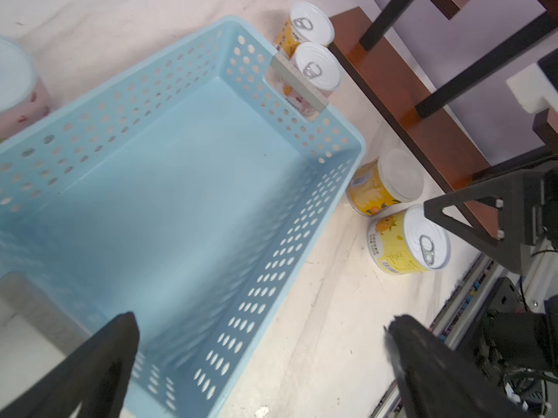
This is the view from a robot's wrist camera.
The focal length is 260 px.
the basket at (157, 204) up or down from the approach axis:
Down.
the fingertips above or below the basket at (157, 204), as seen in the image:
Below.
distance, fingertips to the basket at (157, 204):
210 mm.
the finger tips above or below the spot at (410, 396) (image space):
Above.
